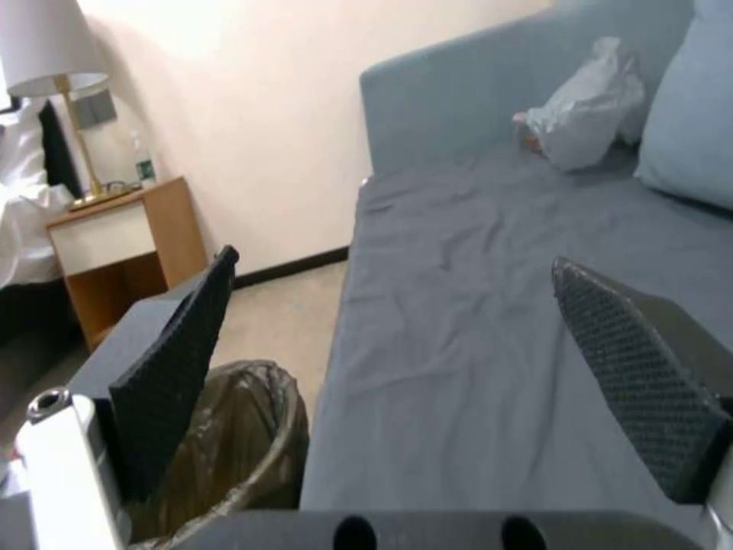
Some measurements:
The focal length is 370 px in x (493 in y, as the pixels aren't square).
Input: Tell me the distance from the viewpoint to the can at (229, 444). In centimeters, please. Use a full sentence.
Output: From the viewpoint of this photo, the can at (229, 444) is 53.9 cm away.
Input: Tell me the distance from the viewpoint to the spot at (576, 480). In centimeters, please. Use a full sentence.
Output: From the viewpoint of this photo, the spot at (576, 480) is 23.2 cm away.
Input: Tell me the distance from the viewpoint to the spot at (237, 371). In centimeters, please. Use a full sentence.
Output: From the viewpoint of this photo, the spot at (237, 371) is 52.4 cm away.
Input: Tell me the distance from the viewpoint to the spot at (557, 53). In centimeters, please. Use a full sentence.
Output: From the viewpoint of this photo, the spot at (557, 53) is 109.6 cm away.
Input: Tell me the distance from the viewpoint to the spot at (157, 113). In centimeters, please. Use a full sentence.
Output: From the viewpoint of this photo, the spot at (157, 113) is 148.7 cm away.
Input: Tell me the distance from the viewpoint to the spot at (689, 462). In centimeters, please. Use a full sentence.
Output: From the viewpoint of this photo, the spot at (689, 462) is 7.2 cm away.
